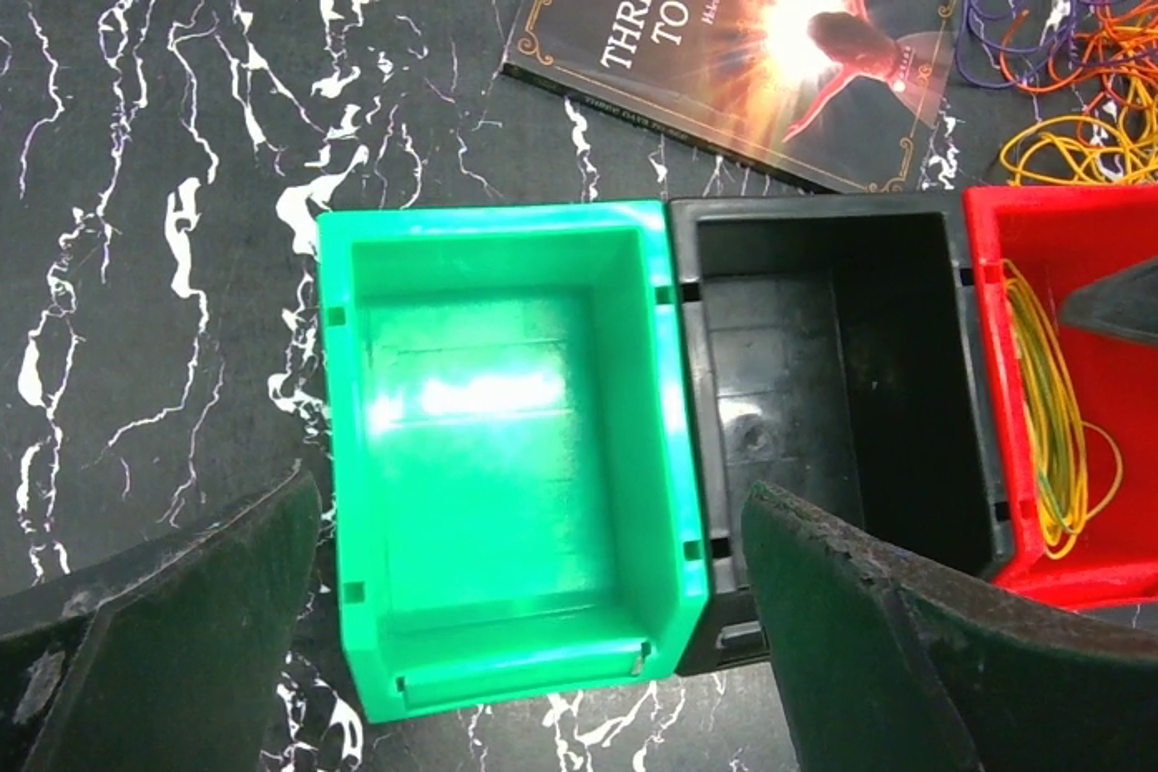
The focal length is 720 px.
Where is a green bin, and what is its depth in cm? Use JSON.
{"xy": [525, 581], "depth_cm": 30.7}
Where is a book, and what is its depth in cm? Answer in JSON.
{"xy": [794, 83], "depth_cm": 34.5}
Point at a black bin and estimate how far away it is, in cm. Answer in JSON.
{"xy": [829, 302], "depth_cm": 33.7}
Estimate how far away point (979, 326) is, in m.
0.27
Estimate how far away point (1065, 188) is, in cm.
28.3
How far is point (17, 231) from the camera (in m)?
0.30
